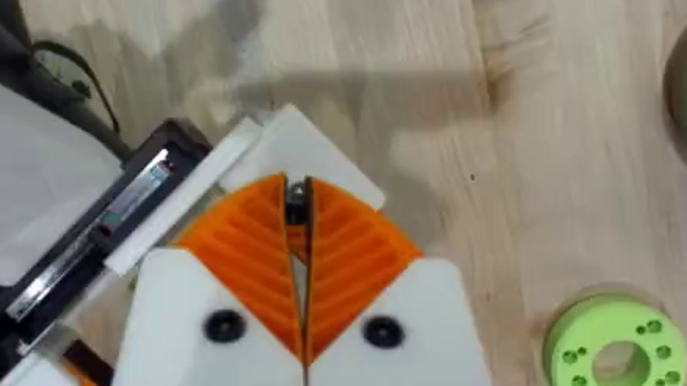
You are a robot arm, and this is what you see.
<question>The spot at pixel (x=297, y=11) further away than the spot at pixel (x=341, y=245)? Yes or no?</question>
<answer>Yes.</answer>
<question>If I'm looking through this camera, how far away is the spot at pixel (x=162, y=356)?</question>
<answer>Looks like 12.6 centimetres.</answer>
<question>Based on this photo, what's the distance between the spot at pixel (x=143, y=157) and the spot at pixel (x=681, y=7)?</question>
<answer>My estimate is 35.8 centimetres.</answer>
<question>Depth reading at the spot at pixel (x=427, y=127)?</question>
<answer>The depth is 38.6 centimetres.</answer>
<question>Length of the straight line joining the spot at pixel (x=427, y=127) and the spot at pixel (x=162, y=356)?</question>
<answer>I get 28.9 centimetres.</answer>
<question>What's the distance to the spot at pixel (x=143, y=157) from the camera position?</question>
<answer>18.6 centimetres from the camera.</answer>
<question>I want to know how far the spot at pixel (x=245, y=13) is from the camera.</question>
<answer>I'd say 36.8 centimetres.</answer>
<question>52 centimetres — is the spot at pixel (x=681, y=7) closer than that to the camera? Yes or no?</question>
<answer>Yes.</answer>
